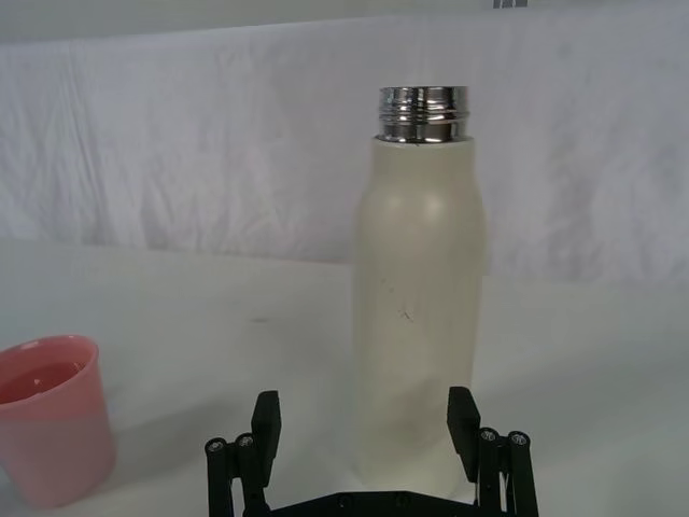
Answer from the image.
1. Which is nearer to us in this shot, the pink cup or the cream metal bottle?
The cream metal bottle
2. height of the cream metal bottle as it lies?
8.7 in
